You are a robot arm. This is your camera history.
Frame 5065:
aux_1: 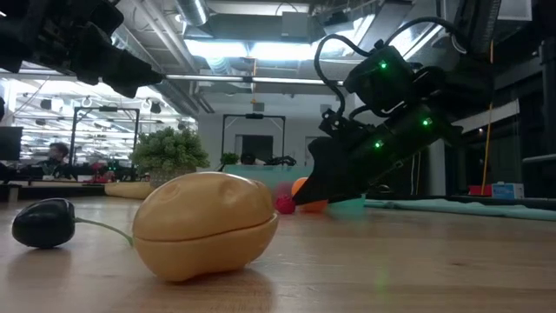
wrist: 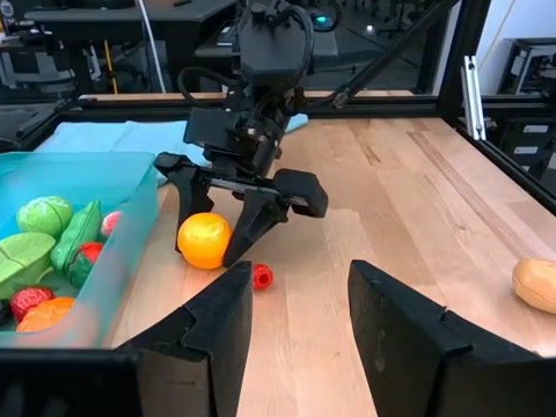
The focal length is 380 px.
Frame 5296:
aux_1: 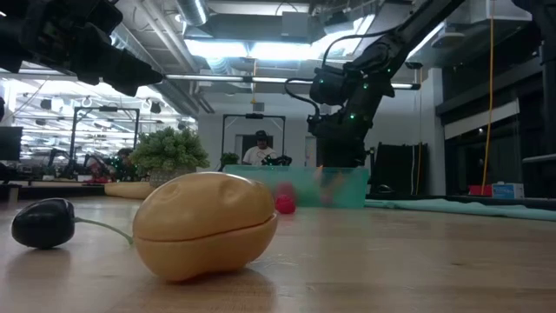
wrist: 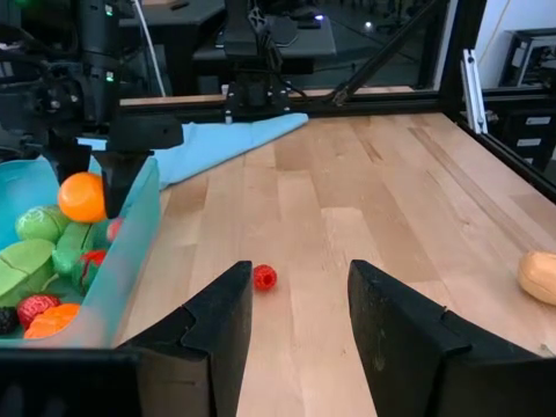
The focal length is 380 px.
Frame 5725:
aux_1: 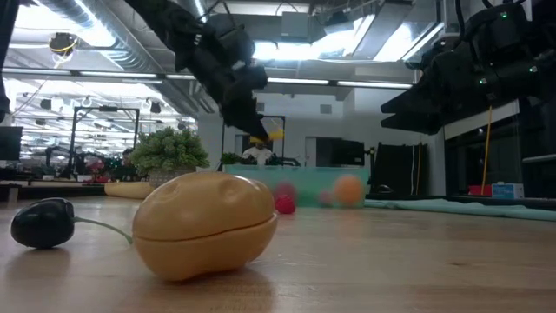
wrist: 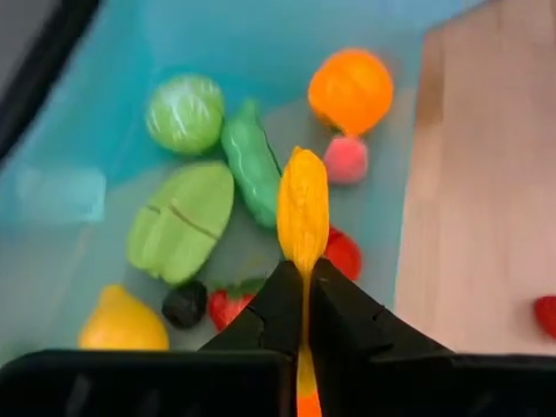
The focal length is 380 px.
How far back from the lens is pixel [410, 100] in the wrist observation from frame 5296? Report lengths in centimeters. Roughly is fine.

73 cm

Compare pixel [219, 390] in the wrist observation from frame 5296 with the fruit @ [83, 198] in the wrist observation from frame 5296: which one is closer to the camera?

pixel [219, 390] in the wrist observation from frame 5296

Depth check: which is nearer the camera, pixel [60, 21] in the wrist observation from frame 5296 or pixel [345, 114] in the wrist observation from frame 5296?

pixel [60, 21] in the wrist observation from frame 5296

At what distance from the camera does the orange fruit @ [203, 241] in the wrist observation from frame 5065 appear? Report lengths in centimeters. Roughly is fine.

34 cm

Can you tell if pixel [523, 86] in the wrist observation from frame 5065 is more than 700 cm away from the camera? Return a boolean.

false

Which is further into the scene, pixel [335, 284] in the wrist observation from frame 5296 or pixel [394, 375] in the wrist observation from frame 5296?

pixel [335, 284] in the wrist observation from frame 5296

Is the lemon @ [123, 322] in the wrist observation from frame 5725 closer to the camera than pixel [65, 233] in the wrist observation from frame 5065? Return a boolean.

true

